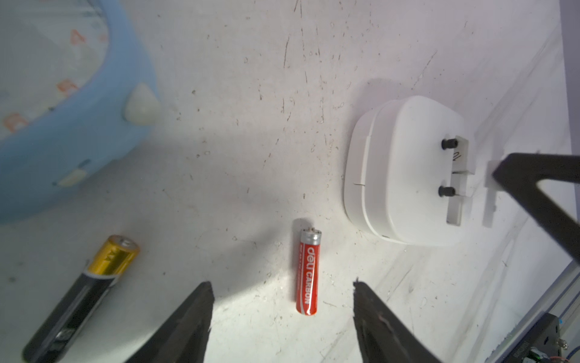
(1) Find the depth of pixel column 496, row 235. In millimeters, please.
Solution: 240 mm
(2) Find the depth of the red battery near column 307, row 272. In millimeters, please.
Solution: 129 mm
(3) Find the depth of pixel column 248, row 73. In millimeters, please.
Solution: 123 mm
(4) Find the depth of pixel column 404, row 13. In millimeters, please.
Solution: 176 mm
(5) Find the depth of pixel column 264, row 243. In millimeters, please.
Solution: 128 mm
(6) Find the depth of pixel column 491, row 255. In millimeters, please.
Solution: 236 mm
